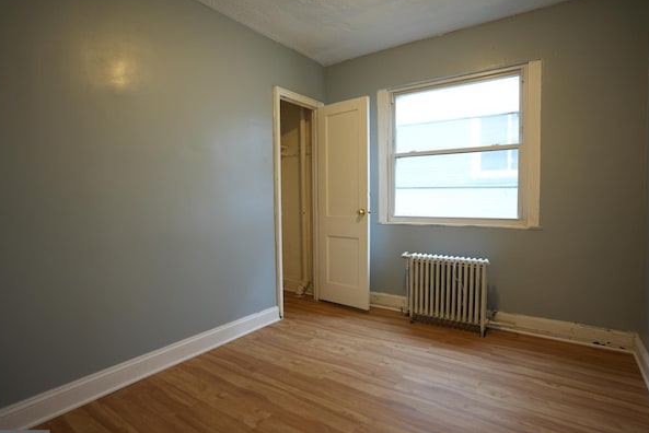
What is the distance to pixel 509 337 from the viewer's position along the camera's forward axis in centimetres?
274

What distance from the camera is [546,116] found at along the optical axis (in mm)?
2661

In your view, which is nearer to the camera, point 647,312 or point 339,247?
point 647,312

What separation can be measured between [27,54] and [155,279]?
1.42m

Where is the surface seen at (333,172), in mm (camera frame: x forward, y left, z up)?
(3549, -93, 468)

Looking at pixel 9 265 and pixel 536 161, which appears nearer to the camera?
pixel 9 265

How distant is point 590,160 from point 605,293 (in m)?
1.01

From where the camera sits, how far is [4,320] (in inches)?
65.1

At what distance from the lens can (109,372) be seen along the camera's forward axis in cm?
201

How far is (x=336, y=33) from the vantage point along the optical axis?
9.95ft

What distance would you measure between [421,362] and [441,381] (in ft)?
0.82

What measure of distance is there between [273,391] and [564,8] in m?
3.44

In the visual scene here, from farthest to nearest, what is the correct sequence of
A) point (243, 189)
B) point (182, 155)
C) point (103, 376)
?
1. point (243, 189)
2. point (182, 155)
3. point (103, 376)

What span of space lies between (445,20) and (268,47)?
155cm

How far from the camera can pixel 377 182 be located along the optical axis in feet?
11.6

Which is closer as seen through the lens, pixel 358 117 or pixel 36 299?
pixel 36 299

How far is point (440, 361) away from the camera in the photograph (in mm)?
2340

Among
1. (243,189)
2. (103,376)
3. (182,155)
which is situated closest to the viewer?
(103,376)

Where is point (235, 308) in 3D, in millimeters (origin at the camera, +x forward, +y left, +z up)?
(2814, 748, -781)

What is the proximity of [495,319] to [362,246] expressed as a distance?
134 cm

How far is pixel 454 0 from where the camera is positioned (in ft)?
8.32

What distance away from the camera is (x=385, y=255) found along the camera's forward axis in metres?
3.53

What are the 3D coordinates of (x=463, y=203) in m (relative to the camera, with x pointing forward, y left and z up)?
(3.09, -1.28, 0.12)
